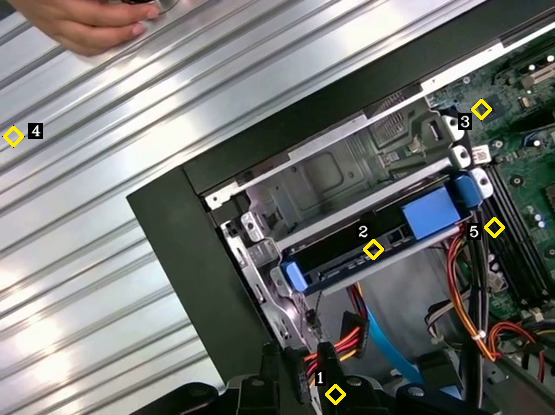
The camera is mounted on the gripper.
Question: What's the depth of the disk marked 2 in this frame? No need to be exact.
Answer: approximately 19 centimeters

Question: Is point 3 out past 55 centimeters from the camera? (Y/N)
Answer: N

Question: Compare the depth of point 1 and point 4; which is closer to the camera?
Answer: point 1

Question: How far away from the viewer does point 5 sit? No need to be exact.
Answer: approximately 31 centimeters

